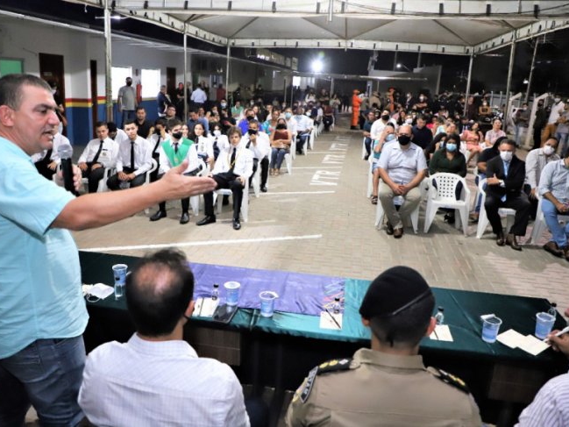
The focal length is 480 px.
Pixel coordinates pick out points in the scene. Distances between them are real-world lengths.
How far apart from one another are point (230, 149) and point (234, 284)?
14.0ft

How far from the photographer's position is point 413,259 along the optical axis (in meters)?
5.59

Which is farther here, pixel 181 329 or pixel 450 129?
pixel 450 129

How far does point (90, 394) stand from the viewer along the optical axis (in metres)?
1.47

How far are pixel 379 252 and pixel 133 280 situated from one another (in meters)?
4.58

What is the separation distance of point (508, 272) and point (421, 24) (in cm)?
758

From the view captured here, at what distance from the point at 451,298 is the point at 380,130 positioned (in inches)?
328

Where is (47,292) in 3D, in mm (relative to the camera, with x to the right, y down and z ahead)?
(-874, 291, 1774)

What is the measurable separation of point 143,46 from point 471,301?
14806mm

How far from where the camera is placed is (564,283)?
5094 millimetres

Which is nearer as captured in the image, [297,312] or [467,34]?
[297,312]

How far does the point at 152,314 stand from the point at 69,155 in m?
2.62

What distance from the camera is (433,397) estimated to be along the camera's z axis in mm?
1429

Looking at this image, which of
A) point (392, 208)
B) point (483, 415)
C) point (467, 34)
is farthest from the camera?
point (467, 34)

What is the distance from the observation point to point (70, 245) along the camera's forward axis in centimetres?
189

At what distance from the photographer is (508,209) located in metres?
6.16

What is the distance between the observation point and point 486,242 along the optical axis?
20.8 ft

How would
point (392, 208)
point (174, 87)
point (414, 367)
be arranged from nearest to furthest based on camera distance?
point (414, 367), point (392, 208), point (174, 87)

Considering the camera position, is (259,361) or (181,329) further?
(259,361)

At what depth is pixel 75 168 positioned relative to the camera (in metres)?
2.62

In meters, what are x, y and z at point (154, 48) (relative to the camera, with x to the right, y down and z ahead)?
(-4.41, -5.60, 16.37)

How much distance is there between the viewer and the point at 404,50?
12859mm

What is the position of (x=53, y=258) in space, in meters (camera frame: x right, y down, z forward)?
(-0.86, 0.17, 1.78)
